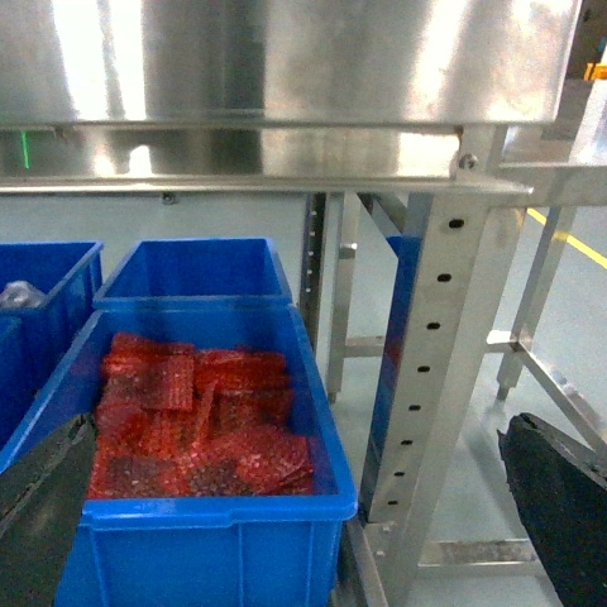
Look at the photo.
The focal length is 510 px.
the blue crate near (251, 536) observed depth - 0.466 m
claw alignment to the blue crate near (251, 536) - Left: 0.012 m and down: 0.340 m
